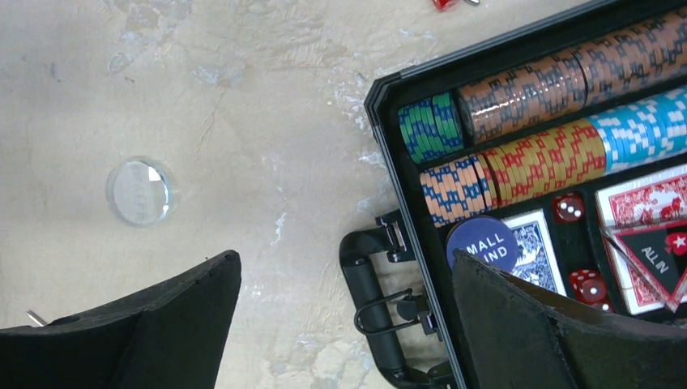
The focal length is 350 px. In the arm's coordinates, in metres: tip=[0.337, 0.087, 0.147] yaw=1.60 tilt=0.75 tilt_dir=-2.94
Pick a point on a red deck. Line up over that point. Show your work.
Red deck: at (648, 207)
Spot straight below the gripper: (373, 220)
Error right in the image ≈ 0.183 m
Error up in the image ≈ 0.016 m
Image right, in the arm's axes = (cos(yaw), sin(yaw)) = (cos(1.60), sin(1.60)) = (-0.029, 1.000)
Image up, in the arm's axes = (-sin(yaw), cos(yaw)) = (-1.000, -0.029)
Move = error right · image right + error up · image up = 0.183 · (-0.029, 1.000) + 0.016 · (-1.000, -0.029) = (-0.021, 0.183) m
New position = tip + move = (0.337, 0.087) + (-0.021, 0.183) = (0.316, 0.270) m
Distance to move = √((-0.021)² + 0.183²) = 0.184 m
Lined up before moving (within 0.02 m)? 0.184 ≥ 0.02, so no
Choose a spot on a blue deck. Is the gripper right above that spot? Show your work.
Blue deck: at (533, 247)
Spot straight below the gripper: (373, 220)
Error right in the image ≈ 0.112 m
Error up in the image ≈ -0.013 m
Image right, in the arm's axes = (cos(yaw), sin(yaw)) = (cos(1.60), sin(1.60)) = (-0.029, 1.000)
Image up, in the arm's axes = (-sin(yaw), cos(yaw)) = (-1.000, -0.029)
Move = error right · image right + error up · image up = 0.112 · (-0.029, 1.000) + (-0.013) · (-1.000, -0.029) = (0.010, 0.112) m
New position = tip + move = (0.337, 0.087) + (0.010, 0.112) = (0.347, 0.199) m
Distance to move = √(0.010² + 0.112²) = 0.112 m
Lined up (within 0.02 m)? 0.112 ≥ 0.02, so no
